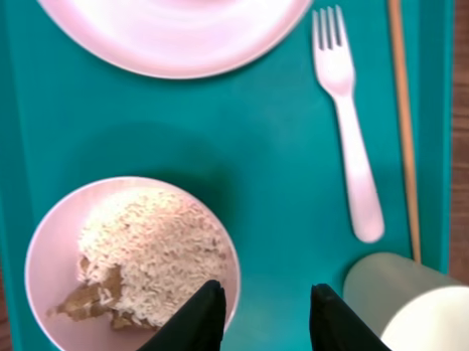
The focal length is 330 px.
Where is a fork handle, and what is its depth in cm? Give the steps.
Pixel: (366, 217)
Edges: (346, 97), (371, 241)
Apparent span = √((371 - 346)² + (241 - 97)²) = 146 px
True span ≈ 10.5 cm
Depth = focal length · true span / apparent span = 330 · 10.5 / 146 = 23.7 cm
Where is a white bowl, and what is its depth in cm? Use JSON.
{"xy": [85, 338], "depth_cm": 20.3}
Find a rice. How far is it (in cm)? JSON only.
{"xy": [152, 232], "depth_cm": 22.0}
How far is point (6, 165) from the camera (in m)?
0.210
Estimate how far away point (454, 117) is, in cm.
24.2
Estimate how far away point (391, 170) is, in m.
0.240
